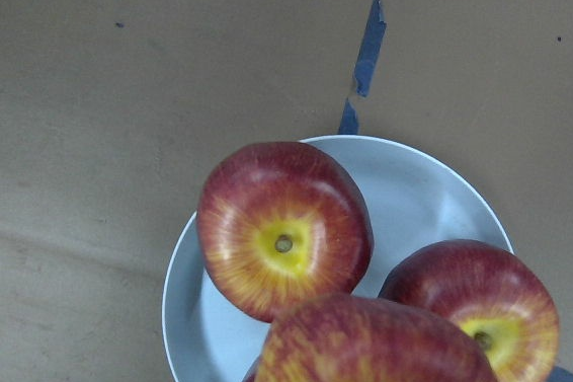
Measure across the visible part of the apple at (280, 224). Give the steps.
Physical size ≈ 6.8 cm
Edge pixels: (203, 254), (361, 194)
Size in the image = √((361 - 203)² + (254 - 194)²) = 169 px
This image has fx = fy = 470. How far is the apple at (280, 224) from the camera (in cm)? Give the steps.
Depth = focal length · physical size / size in the image = 470 · 6.8 / 169 = 18.9 cm
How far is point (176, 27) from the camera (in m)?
0.24
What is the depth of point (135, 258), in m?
0.25
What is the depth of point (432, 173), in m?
0.24
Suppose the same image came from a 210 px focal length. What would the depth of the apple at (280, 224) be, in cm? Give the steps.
Depth = focal length · physical size / size in the image = 210 · 6.8 / 169 = 8.4 cm
